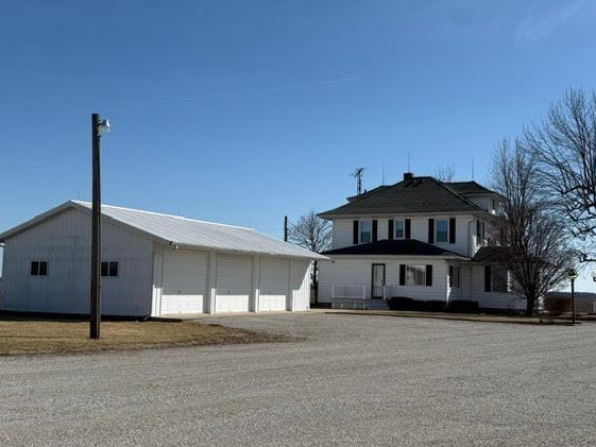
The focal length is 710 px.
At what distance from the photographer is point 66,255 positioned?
93.5 feet

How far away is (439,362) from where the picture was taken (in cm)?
1458

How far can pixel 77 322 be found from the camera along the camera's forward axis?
24252 mm

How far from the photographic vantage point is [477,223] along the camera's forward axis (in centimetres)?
4436

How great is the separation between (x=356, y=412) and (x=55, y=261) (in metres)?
22.6

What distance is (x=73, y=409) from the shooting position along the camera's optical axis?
343 inches

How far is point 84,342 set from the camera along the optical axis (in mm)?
17252

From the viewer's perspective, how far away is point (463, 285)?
145 ft

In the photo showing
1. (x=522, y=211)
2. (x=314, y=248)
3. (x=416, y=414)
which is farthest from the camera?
(x=314, y=248)

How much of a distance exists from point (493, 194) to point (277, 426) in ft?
130

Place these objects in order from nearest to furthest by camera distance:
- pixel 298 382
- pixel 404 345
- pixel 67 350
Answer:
pixel 298 382, pixel 67 350, pixel 404 345

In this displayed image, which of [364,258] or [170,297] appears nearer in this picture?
[170,297]

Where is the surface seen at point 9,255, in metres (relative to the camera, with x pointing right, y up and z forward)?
(-12.02, -1.33, 29.99)

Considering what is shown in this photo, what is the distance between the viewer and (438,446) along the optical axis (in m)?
6.94

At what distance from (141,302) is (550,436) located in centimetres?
2089

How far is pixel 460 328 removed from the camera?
27.0 m

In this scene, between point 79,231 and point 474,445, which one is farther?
point 79,231

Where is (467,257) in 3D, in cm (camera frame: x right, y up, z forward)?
(1016, -203, 4246)

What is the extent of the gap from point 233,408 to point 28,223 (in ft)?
74.6

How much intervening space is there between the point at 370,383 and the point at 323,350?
18.9ft

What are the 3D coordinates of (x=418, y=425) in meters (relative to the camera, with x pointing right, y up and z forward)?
(1.35, -2.26, 7.95)

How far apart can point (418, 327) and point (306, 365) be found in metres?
13.9
